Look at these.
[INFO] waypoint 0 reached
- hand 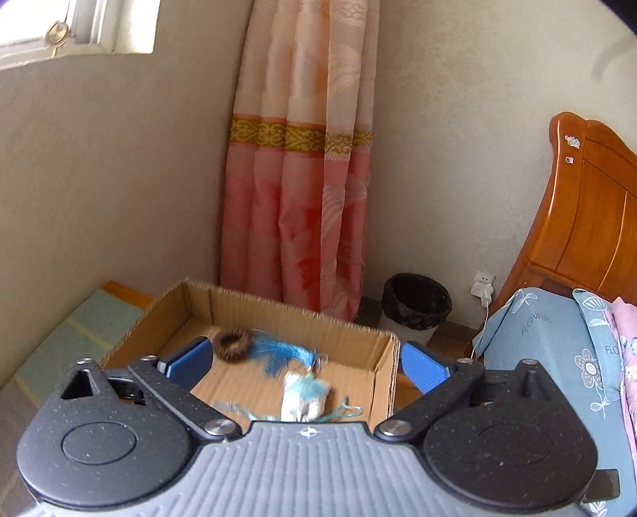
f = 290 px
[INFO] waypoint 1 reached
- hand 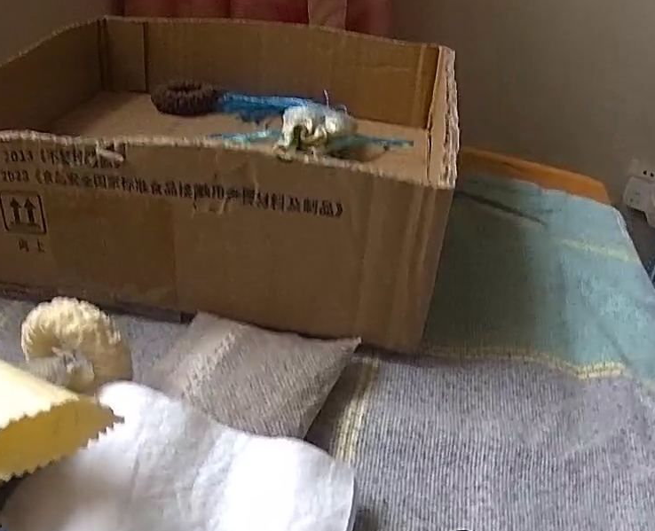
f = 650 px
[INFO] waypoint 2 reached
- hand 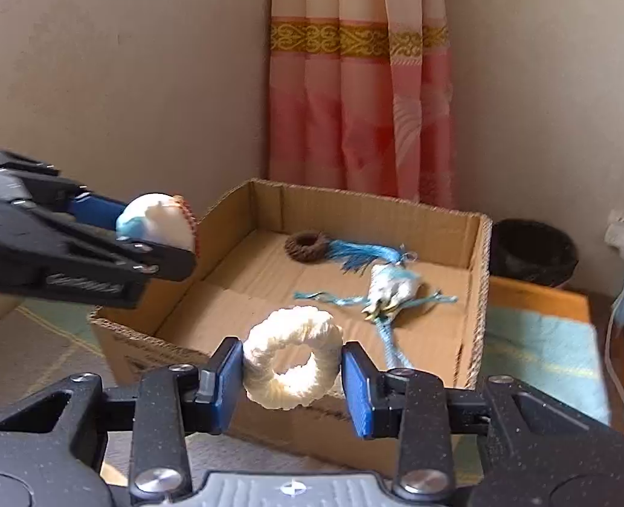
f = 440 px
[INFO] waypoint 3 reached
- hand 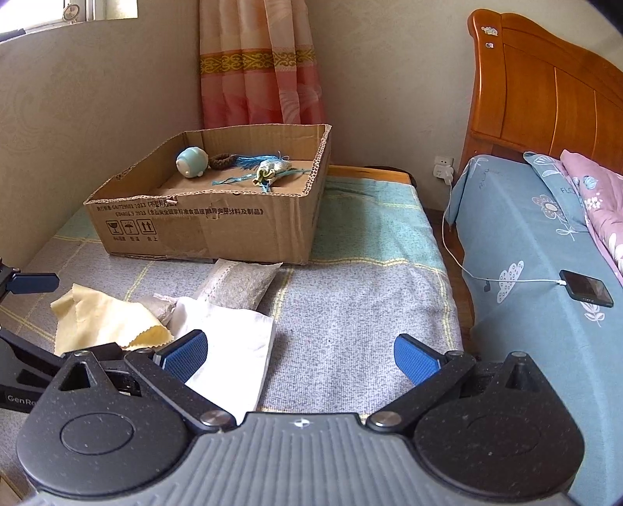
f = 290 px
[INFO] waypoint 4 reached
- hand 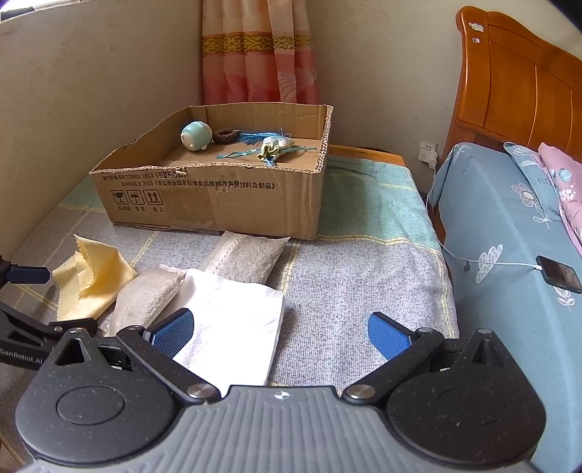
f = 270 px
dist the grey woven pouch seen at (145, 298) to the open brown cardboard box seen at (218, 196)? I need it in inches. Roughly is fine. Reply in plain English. Straight line: 4 inches.
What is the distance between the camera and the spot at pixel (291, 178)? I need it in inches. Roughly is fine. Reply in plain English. Maybe 8 inches.
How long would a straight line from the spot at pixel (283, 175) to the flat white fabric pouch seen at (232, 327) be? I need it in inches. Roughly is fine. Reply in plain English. About 5 inches.
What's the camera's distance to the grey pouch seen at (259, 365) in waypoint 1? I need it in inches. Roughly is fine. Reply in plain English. About 9 inches from the camera.
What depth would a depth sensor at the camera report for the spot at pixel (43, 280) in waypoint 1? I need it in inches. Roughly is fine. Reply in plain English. I'd say 10 inches.
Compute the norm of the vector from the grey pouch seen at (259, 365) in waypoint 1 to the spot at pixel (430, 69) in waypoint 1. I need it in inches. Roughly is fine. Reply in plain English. About 11 inches, straight-line.
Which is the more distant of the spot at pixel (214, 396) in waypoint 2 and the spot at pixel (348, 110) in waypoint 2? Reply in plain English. My answer is the spot at pixel (348, 110) in waypoint 2.
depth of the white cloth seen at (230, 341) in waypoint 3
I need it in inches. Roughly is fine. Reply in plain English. Looks like 8 inches.
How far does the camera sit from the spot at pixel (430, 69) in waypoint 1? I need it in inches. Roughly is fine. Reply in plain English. Looks like 17 inches.
